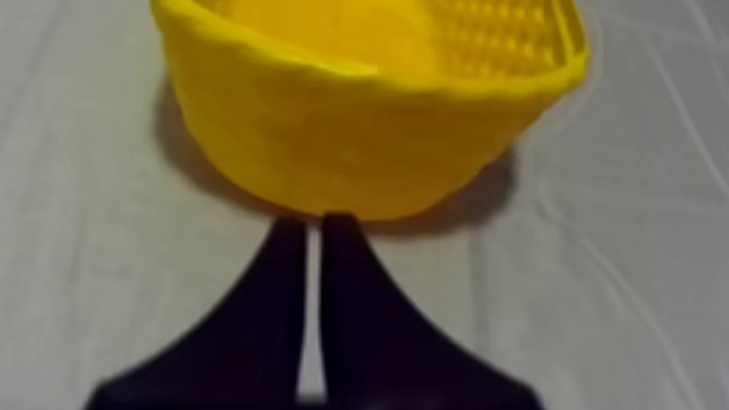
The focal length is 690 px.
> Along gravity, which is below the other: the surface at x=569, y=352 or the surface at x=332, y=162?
the surface at x=569, y=352
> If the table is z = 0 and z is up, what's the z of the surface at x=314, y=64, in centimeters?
approx. 10.6 cm
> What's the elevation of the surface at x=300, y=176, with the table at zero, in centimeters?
approx. 3.7 cm
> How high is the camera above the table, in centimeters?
approx. 26.3 cm
